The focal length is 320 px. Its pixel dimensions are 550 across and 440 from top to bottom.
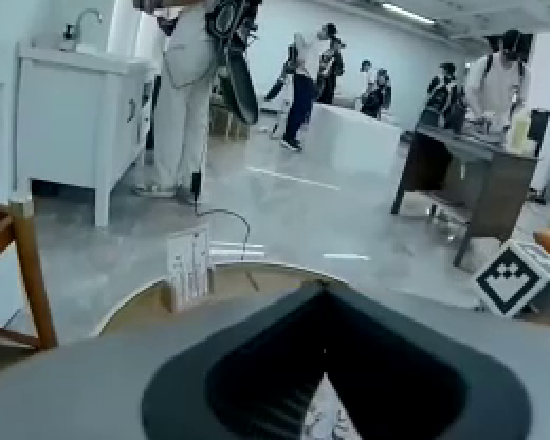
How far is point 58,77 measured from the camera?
122.5cm

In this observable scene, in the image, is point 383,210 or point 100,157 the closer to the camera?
point 100,157

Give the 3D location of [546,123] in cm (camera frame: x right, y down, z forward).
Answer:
(409.3, -120.7, 364.8)

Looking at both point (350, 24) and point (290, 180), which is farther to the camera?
point (350, 24)

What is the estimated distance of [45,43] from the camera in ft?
3.954

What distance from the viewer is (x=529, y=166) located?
164.5 cm

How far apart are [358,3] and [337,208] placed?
11.066 ft

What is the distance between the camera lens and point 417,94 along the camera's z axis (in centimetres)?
428.4

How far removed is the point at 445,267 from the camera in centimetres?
185.5

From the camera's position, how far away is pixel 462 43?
3.906 m

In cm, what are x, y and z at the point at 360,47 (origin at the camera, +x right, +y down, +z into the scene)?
(123.9, -249.0, 406.8)

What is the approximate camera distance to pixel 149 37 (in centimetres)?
357.6

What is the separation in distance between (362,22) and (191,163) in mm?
3624

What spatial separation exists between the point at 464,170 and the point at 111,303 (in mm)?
2203

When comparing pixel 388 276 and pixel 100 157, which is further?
pixel 388 276

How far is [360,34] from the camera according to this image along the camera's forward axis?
13.091 feet

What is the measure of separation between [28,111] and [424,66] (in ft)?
15.748

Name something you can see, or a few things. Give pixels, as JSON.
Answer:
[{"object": "book", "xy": [333, 434]}]
